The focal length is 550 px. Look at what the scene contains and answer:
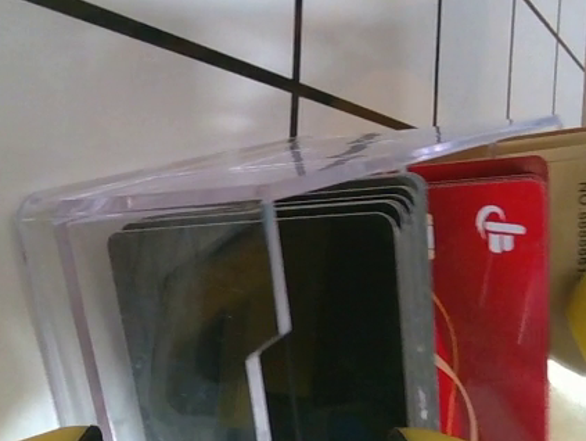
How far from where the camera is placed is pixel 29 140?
0.322 ft

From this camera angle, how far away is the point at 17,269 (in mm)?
96

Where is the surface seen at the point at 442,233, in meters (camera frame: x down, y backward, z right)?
(0.003, -0.127, 0.033)

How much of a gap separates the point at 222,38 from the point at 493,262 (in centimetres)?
8.4

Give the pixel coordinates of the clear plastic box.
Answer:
(184, 201)

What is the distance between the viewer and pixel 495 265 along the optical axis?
0.12m

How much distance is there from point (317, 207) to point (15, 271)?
5.6 cm

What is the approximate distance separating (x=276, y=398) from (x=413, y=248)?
0.04m

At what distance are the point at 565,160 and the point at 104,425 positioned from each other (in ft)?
0.40

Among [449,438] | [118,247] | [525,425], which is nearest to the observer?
[449,438]

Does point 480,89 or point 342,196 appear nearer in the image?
point 342,196

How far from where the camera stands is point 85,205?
0.11m

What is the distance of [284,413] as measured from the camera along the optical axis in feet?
0.32

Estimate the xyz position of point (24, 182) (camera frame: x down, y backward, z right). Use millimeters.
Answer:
(-7, -97, -50)

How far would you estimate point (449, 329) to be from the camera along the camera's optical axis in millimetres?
129

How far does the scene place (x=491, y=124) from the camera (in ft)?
1.00

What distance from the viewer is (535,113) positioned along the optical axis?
0.37 metres

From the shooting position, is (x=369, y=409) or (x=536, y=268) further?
(x=536, y=268)
